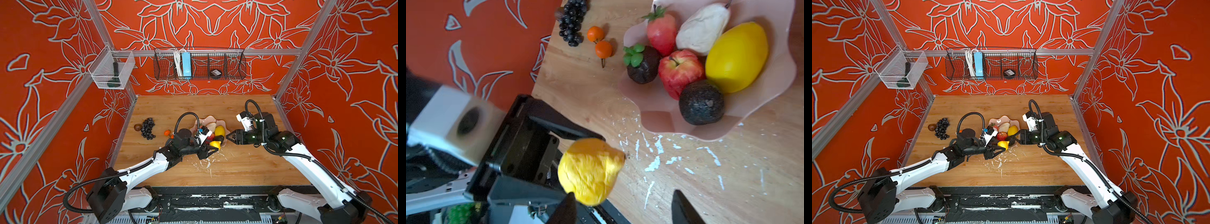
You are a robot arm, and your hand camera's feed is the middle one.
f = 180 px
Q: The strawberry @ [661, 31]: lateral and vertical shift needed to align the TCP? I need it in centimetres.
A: Right: 6.4 cm and up: 4.6 cm.
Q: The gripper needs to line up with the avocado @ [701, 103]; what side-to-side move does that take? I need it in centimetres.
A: Right: 9.1 cm.
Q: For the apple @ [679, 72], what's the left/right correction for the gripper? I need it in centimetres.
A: Right: 8.3 cm.
